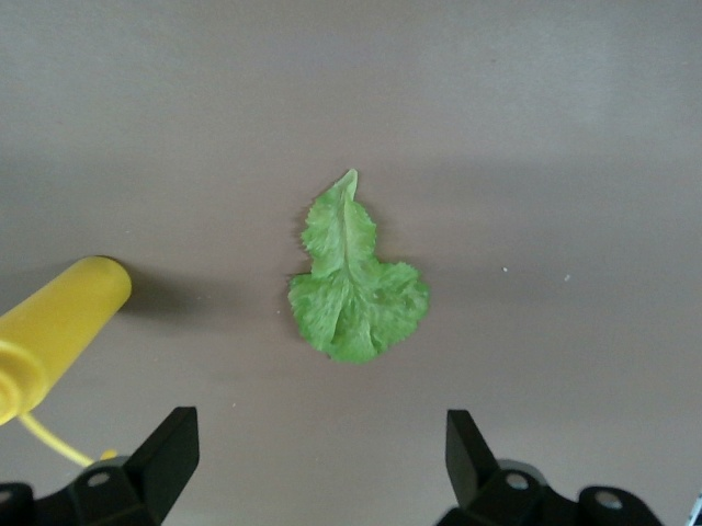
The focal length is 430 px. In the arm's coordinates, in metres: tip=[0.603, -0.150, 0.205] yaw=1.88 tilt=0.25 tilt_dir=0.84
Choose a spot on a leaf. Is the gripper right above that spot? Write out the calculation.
Leaf: pixel (359, 304)
Where the gripper would land: (305, 255)
Offset right in the image ~ 0.044 m
Offset up in the image ~ -0.043 m
Image right, in the arm's axes = (cos(yaw), sin(yaw)) = (cos(1.88), sin(1.88)) = (-0.304, 0.953)
Image up, in the arm's axes = (-sin(yaw), cos(yaw)) = (-0.953, -0.304)
Move = offset right * image right + offset up * image up = 0.044 * (-0.304, 0.953) + (-0.043) * (-0.953, -0.304) = (0.028, 0.055) m
Target = tip + move = (0.603, -0.150) + (0.028, 0.055) = (0.631, -0.095) m
Distance to move = sqrt(0.028**2 + 0.055**2) = 0.062 m
Lined up (within 0.02 m)? 0.062 >= 0.02, so no
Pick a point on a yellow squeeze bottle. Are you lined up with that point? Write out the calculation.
Yellow squeeze bottle: pixel (47, 331)
Where the gripper would land: (305, 255)
Offset right in the image ~ -0.149 m
Offset up in the image ~ -0.002 m
Image right, in the arm's axes = (cos(yaw), sin(yaw)) = (cos(1.88), sin(1.88)) = (-0.304, 0.953)
Image up, in the arm's axes = (-sin(yaw), cos(yaw)) = (-0.953, -0.304)
Move = offset right * image right + offset up * image up = -0.149 * (-0.304, 0.953) + (-0.002) * (-0.953, -0.304) = (0.047, -0.141) m
Target = tip + move = (0.603, -0.150) + (0.047, -0.141) = (0.650, -0.291) m
Distance to move = sqrt(0.047**2 + (-0.141)**2) = 0.149 m
Lined up (within 0.02 m)? 0.149 >= 0.02, so no
